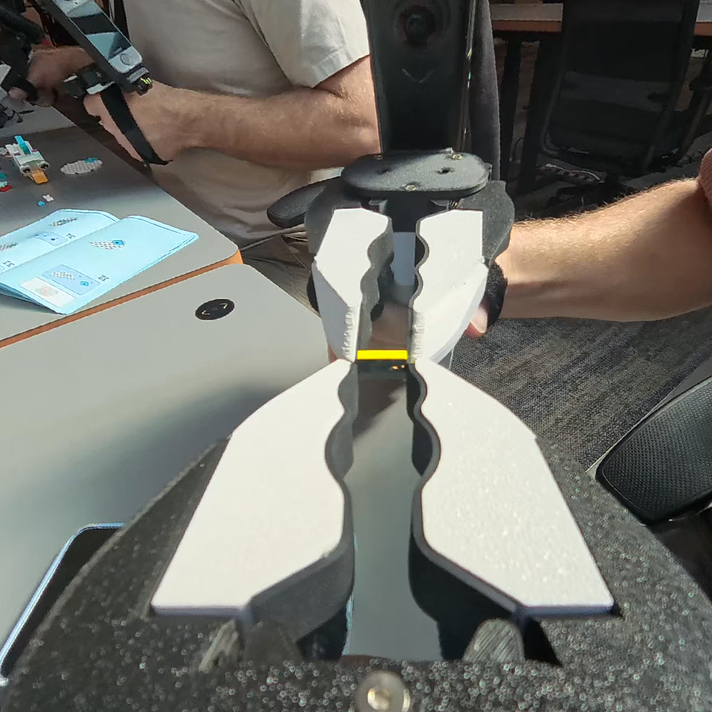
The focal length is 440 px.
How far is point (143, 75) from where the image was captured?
58.1 cm

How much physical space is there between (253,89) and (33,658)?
0.740 m

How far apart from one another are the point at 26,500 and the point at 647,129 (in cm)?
194.8

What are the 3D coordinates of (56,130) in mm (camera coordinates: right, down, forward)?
(-634, -475, 1052)

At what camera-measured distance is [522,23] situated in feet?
5.995

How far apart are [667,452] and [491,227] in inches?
12.48

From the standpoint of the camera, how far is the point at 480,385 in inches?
52.28

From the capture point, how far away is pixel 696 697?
4.7cm

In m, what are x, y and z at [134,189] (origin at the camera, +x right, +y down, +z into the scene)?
(-0.320, -0.237, 0.702)

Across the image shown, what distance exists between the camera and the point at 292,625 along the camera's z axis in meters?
0.067

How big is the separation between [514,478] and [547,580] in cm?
2.2

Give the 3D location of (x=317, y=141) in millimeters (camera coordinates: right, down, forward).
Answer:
(-47, -285, 635)

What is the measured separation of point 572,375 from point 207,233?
116.7 cm

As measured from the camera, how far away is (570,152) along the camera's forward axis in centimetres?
180.3

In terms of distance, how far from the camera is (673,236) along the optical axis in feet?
0.992

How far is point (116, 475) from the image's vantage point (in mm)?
276

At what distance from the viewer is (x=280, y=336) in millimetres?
375
